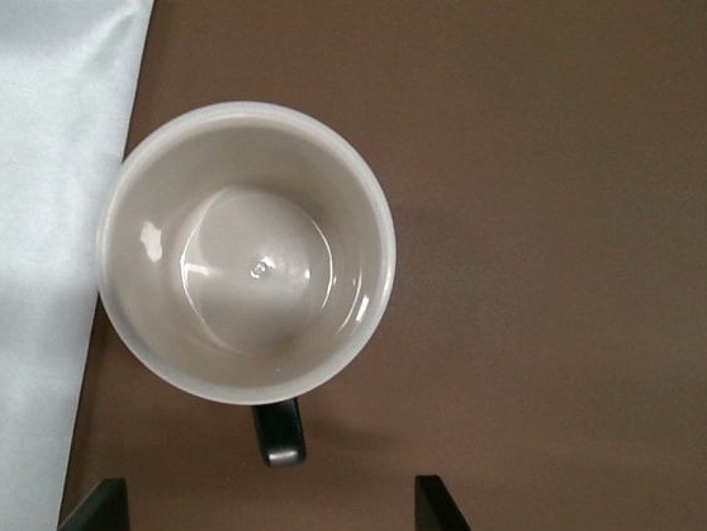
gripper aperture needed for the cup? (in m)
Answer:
0.09 meters
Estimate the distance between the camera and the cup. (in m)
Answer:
0.24 meters
